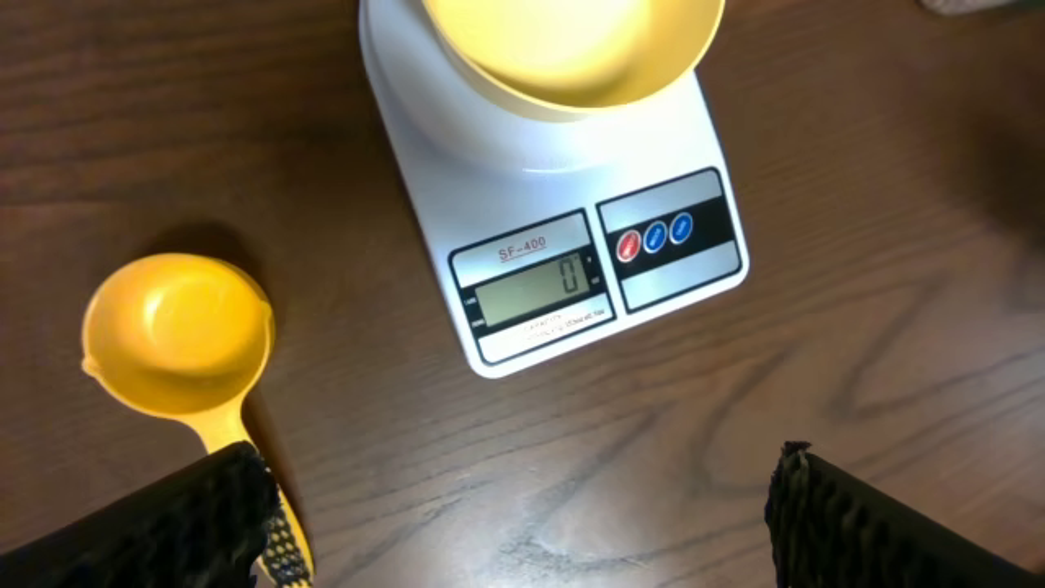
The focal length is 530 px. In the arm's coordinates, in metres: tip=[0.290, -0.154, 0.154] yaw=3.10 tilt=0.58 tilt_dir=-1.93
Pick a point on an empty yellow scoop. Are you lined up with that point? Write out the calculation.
Empty yellow scoop: at (177, 332)
Where the gripper would land: (455, 392)
Gap right in the image ≈ -0.120 m
Gap up in the image ≈ 0.026 m
Image right, in the arm's axes = (cos(yaw), sin(yaw)) = (cos(3.10), sin(3.10)) = (-0.999, 0.042)
Image up, in the arm's axes = (-sin(yaw), cos(yaw)) = (-0.042, -0.999)
Move = gap right × image right + gap up × image up = -0.120 × (-0.999, 0.042) + 0.026 × (-0.042, -0.999) = (0.119, -0.031) m
Goal = tip + move = (0.290, -0.154) + (0.119, -0.031) = (0.409, -0.185) m
Distance to move = √(0.119² + (-0.031)²) = 0.123 m
Lined up (within 0.02 m)? 0.123 ≥ 0.02, so no
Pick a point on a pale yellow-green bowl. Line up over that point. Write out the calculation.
Pale yellow-green bowl: at (570, 48)
Where the gripper would land: (455, 392)
Gap right in the image ≈ 0.043 m
Gap up in the image ≈ 0.153 m
Image right, in the arm's axes = (cos(yaw), sin(yaw)) = (cos(3.10), sin(3.10)) = (-0.999, 0.042)
Image up, in the arm's axes = (-sin(yaw), cos(yaw)) = (-0.042, -0.999)
Move = gap right × image right + gap up × image up = 0.043 × (-0.999, 0.042) + 0.153 × (-0.042, -0.999) = (-0.049, -0.151) m
Goal = tip + move = (0.290, -0.154) + (-0.049, -0.151) = (0.241, -0.305) m
Distance to move = √((-0.049)² + (-0.151)²) = 0.159 m
Lined up already (within 0.02 m)? 0.159 ≥ 0.02, so no
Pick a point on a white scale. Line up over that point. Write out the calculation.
White scale: at (539, 195)
Where the gripper would land: (455, 392)
Gap right in the image ≈ 0.034 m
Gap up in the image ≈ 0.092 m
Image right, in the arm's axes = (cos(yaw), sin(yaw)) = (cos(3.10), sin(3.10)) = (-0.999, 0.042)
Image up, in the arm's axes = (-sin(yaw), cos(yaw)) = (-0.042, -0.999)
Move = gap right × image right + gap up × image up = 0.034 × (-0.999, 0.042) + 0.092 × (-0.042, -0.999) = (-0.038, -0.090) m
Goal = tip + move = (0.290, -0.154) + (-0.038, -0.090) = (0.252, -0.244) m
Distance to move = √((-0.038)² + (-0.090)²) = 0.098 m
Lined up already (within 0.02 m)? 0.098 ≥ 0.02, so no
